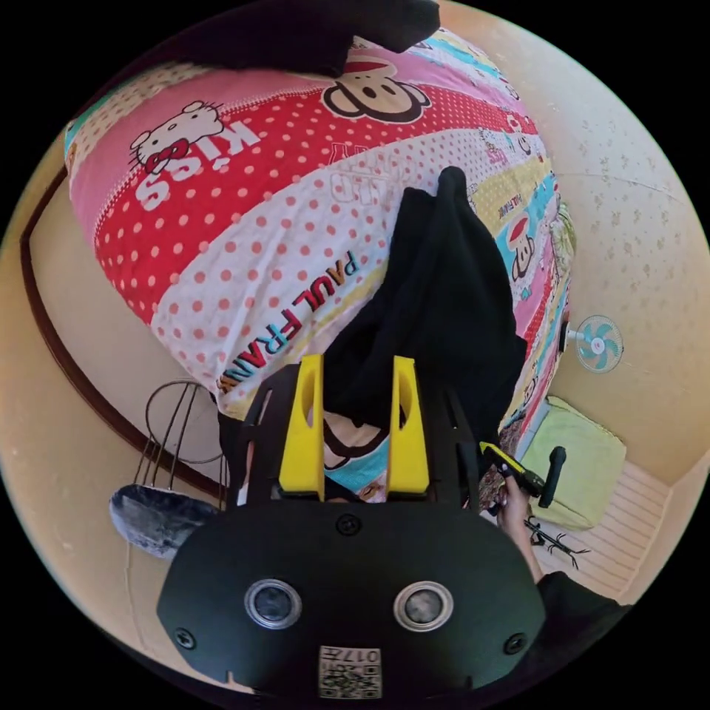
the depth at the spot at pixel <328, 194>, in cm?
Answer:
I'd say 15.9 centimetres.
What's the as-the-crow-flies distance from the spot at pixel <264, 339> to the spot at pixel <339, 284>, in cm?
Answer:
About 8.7 centimetres.
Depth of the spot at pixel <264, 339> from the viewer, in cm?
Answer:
Around 17.1 centimetres.
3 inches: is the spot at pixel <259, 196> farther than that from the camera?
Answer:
Yes
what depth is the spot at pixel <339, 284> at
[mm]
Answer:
Roughly 193 millimetres from the viewpoint.
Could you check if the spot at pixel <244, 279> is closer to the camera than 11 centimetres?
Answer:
No
